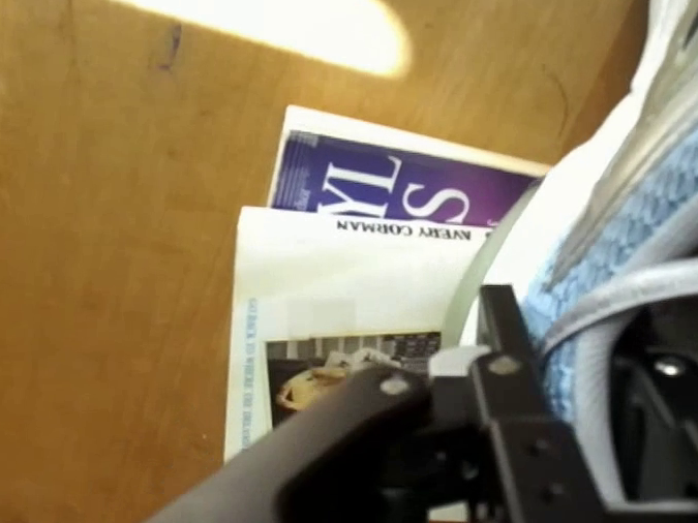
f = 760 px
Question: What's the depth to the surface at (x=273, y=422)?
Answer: Roughly 9.5 in from the viewpoint.

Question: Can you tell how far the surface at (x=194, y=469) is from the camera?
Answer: I'd say 12.3 in.

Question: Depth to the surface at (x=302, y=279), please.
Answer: Around 8.6 in.

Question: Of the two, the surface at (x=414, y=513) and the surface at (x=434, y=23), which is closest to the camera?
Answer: The surface at (x=414, y=513).

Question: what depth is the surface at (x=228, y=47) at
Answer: It's 9.0 in away.

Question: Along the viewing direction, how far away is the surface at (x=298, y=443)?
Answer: Roughly 4.2 in.

